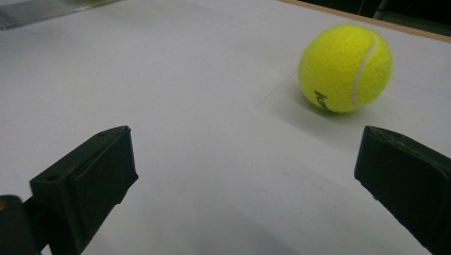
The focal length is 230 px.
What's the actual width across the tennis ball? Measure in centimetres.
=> 6.1 cm.
